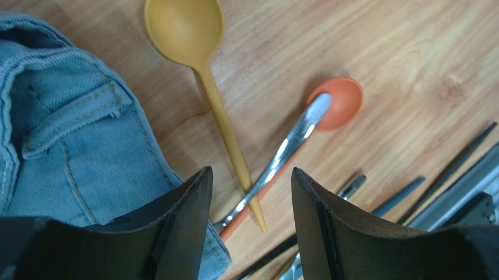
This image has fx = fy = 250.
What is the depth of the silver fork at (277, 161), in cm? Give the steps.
Actual span ≈ 11.8 cm
Opposite edges: (232, 220), (329, 95)
Span in the image = sqrt((329 - 232)^2 + (220 - 95)^2) = 158 px
Distance = focal length * actual span / span in the image = 250 * 11.8 / 158 = 18.7 cm
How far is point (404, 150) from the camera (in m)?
0.24
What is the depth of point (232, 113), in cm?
17.0
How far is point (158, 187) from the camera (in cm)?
11.5
